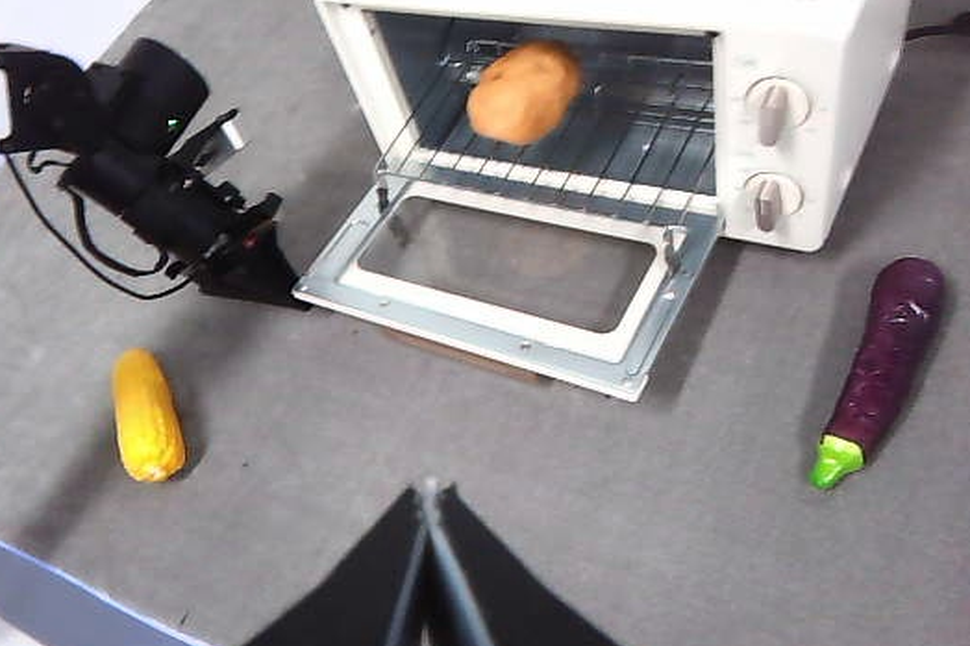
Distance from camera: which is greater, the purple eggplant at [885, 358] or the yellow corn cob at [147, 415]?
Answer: It's the yellow corn cob.
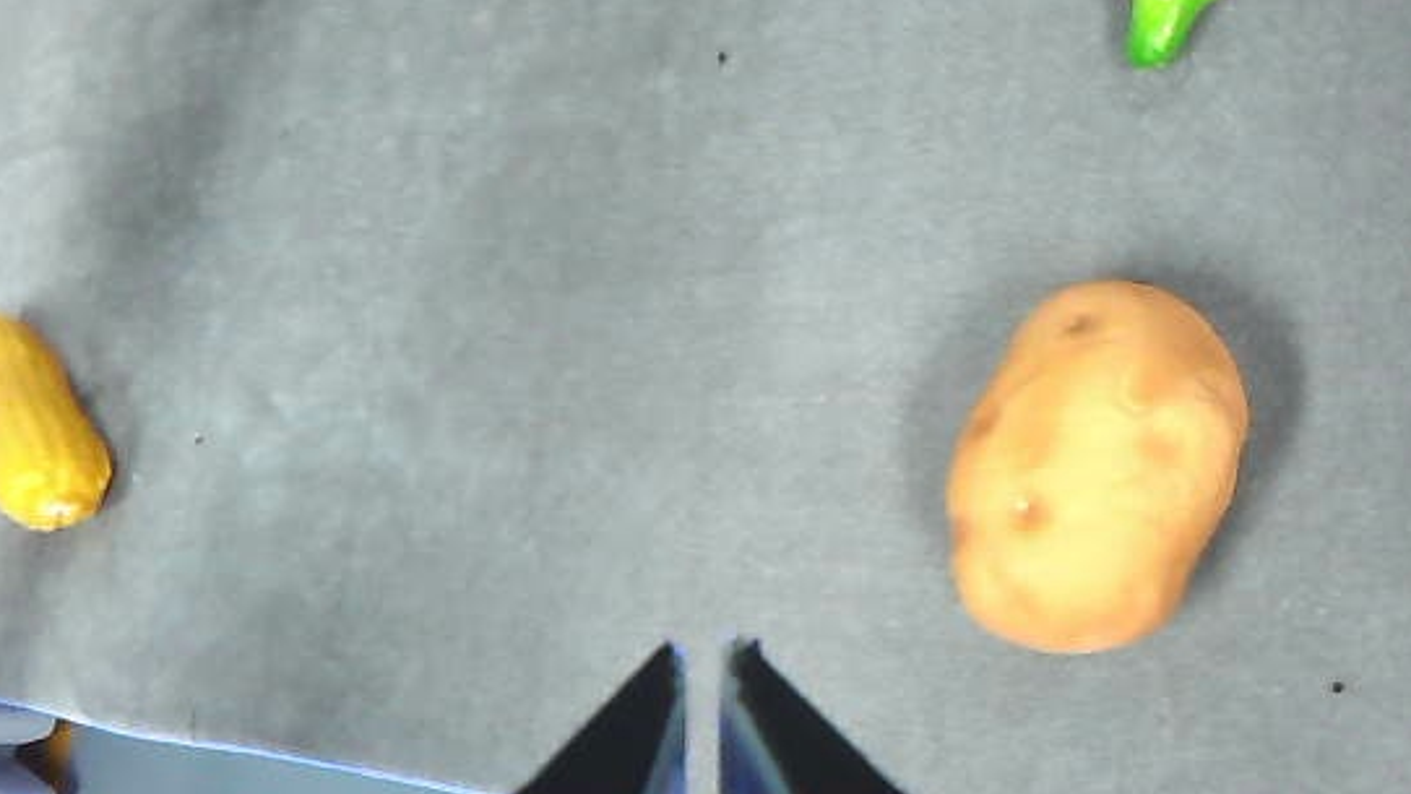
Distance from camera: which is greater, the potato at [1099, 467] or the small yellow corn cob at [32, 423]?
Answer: It's the small yellow corn cob.
